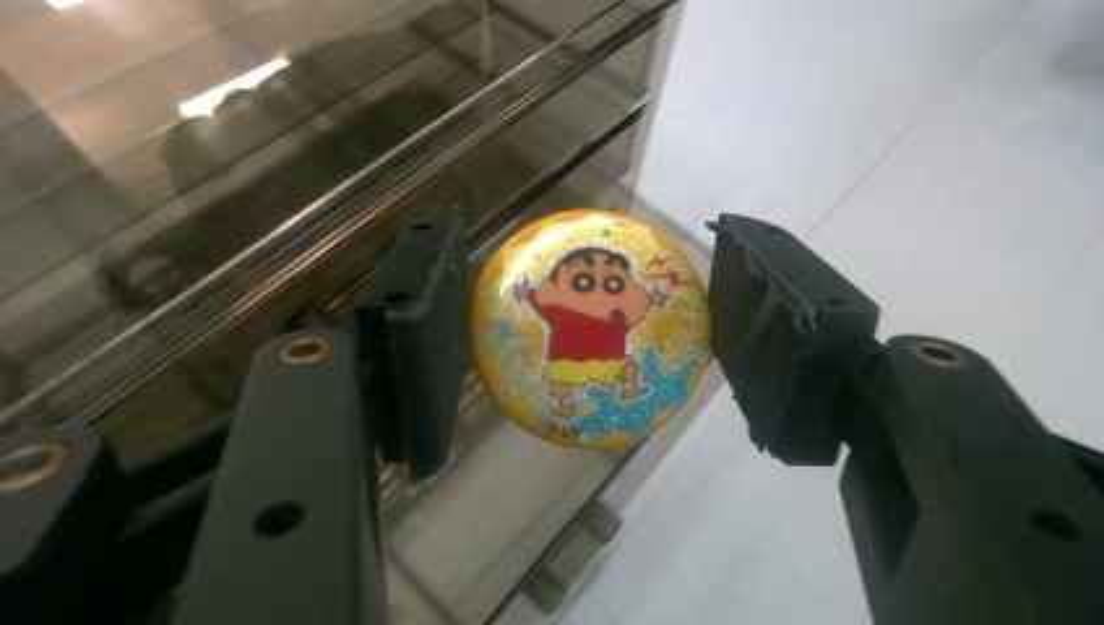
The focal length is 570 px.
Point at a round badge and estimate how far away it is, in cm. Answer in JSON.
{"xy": [587, 305], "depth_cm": 9.2}
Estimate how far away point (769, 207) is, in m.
0.253
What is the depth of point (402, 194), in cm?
12.0
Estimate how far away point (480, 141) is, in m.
0.130
